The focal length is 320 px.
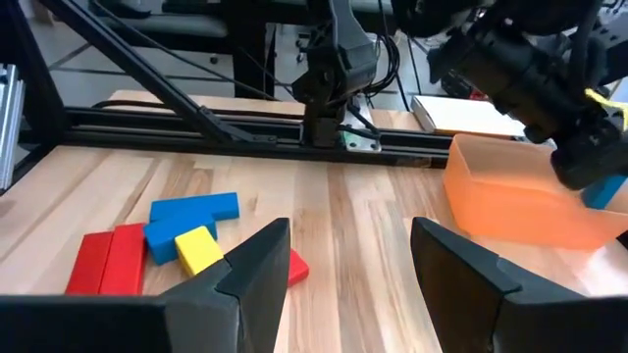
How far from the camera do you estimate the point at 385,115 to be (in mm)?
591

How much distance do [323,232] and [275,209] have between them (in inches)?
2.55

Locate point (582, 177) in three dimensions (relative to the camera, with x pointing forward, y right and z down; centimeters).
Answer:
(25.1, 21.0, 0.0)

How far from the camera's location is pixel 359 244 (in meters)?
0.345

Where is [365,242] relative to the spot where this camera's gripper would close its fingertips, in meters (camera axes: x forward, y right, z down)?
(0.239, 0.040, 0.053)

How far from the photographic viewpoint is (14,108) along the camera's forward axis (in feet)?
1.185

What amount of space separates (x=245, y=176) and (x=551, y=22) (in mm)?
346

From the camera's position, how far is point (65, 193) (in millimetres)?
357

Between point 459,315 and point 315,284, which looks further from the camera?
point 315,284

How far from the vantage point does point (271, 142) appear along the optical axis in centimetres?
43.9

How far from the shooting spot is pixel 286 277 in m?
0.099

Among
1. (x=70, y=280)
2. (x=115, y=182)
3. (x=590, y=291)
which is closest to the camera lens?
(x=70, y=280)

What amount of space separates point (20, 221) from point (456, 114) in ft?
2.059

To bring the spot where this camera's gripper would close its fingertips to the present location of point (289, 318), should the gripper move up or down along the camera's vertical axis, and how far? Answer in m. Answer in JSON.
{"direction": "down", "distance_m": 0.103}

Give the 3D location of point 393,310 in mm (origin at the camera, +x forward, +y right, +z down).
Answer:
(289, 68, 121)

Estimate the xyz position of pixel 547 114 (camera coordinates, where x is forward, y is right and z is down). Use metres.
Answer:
(0.278, 0.201, -0.056)

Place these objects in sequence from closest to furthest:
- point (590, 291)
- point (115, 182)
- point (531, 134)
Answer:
1. point (531, 134)
2. point (590, 291)
3. point (115, 182)

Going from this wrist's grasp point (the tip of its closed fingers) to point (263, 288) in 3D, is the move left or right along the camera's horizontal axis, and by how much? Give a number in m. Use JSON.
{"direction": "left", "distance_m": 0.024}

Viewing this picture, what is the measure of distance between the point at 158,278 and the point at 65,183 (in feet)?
0.630

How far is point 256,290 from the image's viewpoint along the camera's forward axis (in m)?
0.071

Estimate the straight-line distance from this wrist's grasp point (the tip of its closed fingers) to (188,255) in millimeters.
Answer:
214

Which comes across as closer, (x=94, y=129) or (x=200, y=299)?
(x=200, y=299)

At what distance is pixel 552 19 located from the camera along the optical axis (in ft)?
0.803

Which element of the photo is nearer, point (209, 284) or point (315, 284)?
point (209, 284)

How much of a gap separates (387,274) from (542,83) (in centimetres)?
22.1

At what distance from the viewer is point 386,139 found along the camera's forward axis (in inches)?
19.77

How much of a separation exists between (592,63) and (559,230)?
7.48 inches
